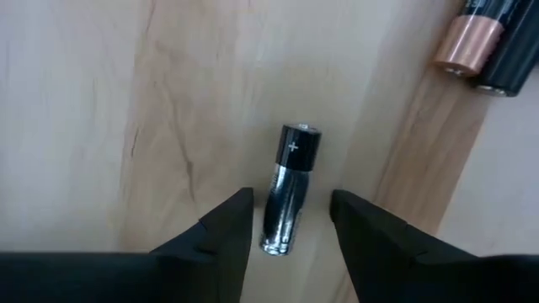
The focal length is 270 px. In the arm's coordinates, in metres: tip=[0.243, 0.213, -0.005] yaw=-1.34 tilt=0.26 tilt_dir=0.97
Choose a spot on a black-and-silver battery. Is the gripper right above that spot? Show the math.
Black-and-silver battery: at (289, 188)
Going straight down, the gripper lands at: (297, 201)
Error right in the image ≈ -0.002 m
Error up in the image ≈ 0.009 m
Image right, in the arm's axes = (cos(yaw), sin(yaw)) = (cos(-1.34), sin(-1.34)) = (0.229, -0.973)
Image up, in the arm's axes = (-sin(yaw), cos(yaw)) = (0.973, 0.229)
Move = error right · image right + error up · image up = -0.002 · (0.229, -0.973) + 0.009 · (0.973, 0.229) = (0.008, 0.004) m
New position = tip + move = (0.243, 0.213) + (0.008, 0.004) = (0.251, 0.217) m
Length of the move = √(0.008² + 0.004²) = 0.009 m
Lined up (within 0.02 m)? 0.009 < 0.02, so yes
